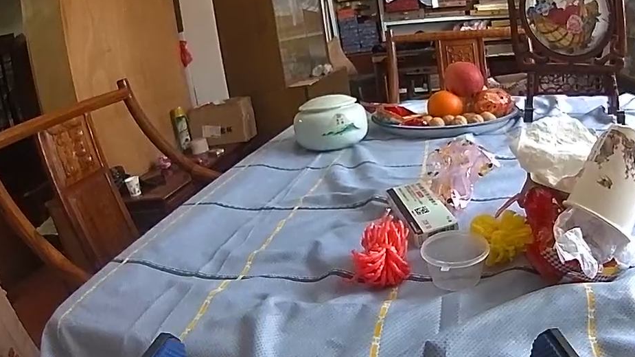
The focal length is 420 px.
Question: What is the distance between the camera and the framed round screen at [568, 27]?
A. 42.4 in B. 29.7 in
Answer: B

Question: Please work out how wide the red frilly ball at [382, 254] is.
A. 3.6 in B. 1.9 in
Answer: B

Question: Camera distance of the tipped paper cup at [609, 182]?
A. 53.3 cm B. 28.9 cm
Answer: B

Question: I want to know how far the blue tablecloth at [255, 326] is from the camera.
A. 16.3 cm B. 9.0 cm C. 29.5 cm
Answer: C

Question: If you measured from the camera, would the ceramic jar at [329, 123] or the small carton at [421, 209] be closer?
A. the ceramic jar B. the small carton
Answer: B

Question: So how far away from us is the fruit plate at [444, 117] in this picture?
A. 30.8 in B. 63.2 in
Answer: A

